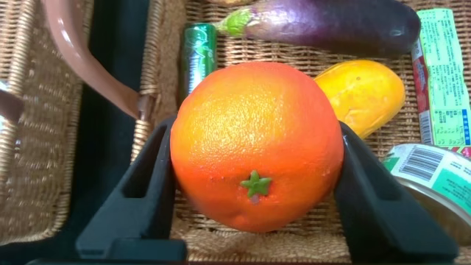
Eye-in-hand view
the round orange seen at (257, 143) observed depth - 80 mm
the round orange seen at (257, 143)_width - 66 mm
